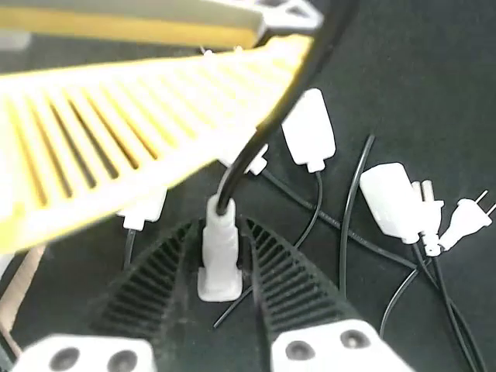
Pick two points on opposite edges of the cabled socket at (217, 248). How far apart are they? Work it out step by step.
Physical span: about 1.3 cm
Endpoints: (201, 248), (238, 248)
Span in the image = 238 - 201 = 37 px
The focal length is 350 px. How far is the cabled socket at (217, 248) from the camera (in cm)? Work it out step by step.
Distance from the camera = focal length * physical span / span in the image = 350 * 1.3 / 37 = 12.3 cm
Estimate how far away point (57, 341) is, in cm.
7.4
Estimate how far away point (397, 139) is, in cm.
27.0
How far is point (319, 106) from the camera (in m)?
0.246
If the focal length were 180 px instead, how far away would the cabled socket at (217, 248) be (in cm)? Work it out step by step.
Distance from the camera = focal length * physical span / span in the image = 180 * 1.3 / 37 = 6.3 cm
